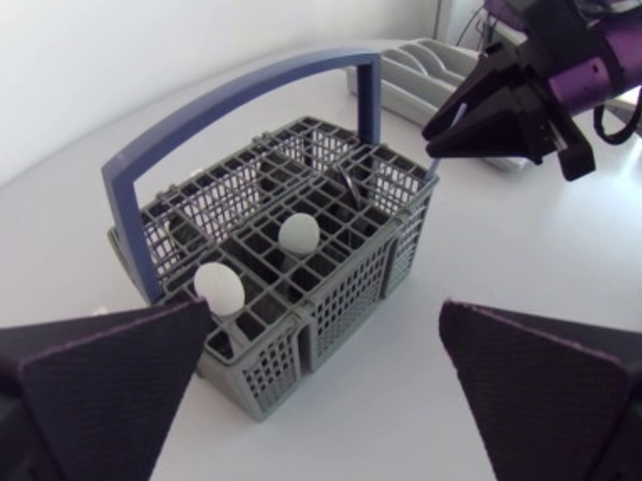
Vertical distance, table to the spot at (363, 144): 121 mm
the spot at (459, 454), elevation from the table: 0 mm
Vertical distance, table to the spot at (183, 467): 0 mm
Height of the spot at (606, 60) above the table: 246 mm
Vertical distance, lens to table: 298 mm
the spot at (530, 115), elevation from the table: 203 mm
